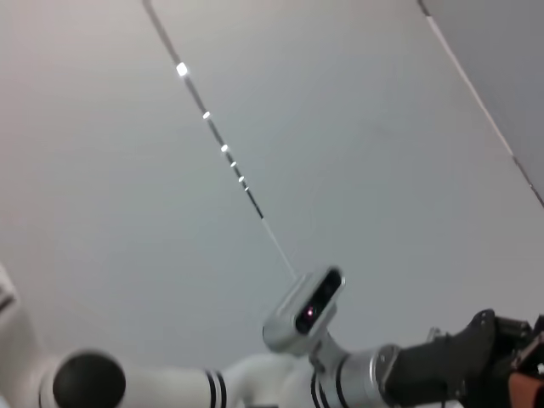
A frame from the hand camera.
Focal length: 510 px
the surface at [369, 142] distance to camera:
81 centimetres.
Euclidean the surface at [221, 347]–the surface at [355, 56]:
50 centimetres.
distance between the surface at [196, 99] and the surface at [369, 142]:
28 centimetres.
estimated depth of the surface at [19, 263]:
76 centimetres.
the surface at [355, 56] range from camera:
82 centimetres.
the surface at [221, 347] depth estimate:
77 centimetres.
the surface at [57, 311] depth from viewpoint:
76 centimetres.
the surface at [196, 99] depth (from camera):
80 centimetres.
